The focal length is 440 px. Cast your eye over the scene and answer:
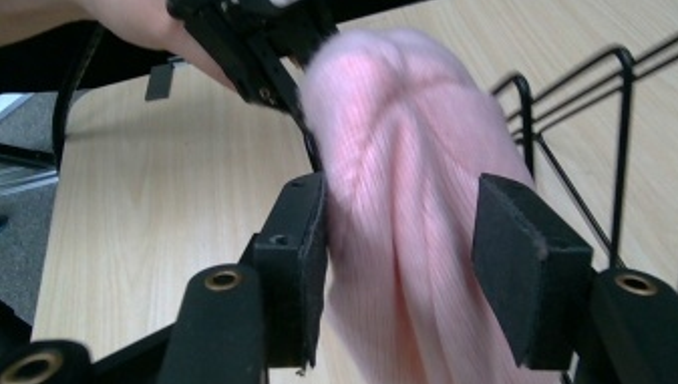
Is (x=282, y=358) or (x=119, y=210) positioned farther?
(x=119, y=210)

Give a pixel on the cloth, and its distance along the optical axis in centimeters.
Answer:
(407,196), 11.6 centimeters

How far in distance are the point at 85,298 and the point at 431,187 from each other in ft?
0.961

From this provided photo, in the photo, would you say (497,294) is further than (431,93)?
No

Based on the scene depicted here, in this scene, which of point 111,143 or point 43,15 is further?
point 111,143

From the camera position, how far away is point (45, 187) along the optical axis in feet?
4.139

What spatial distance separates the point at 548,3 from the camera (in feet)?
1.310

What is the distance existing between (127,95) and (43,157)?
103.9cm

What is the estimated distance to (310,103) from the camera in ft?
0.441

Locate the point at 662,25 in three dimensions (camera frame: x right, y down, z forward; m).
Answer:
(0.287, -0.148, 0.365)

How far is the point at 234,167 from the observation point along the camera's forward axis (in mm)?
351

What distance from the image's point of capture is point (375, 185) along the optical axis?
114 millimetres

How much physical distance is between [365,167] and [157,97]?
34.7 centimetres

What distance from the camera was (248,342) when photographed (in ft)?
0.180

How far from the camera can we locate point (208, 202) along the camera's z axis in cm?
33.8

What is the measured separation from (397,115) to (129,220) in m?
0.284

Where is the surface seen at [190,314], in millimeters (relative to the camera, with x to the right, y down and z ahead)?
(-20, 16, 60)

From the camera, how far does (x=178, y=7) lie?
0.652ft
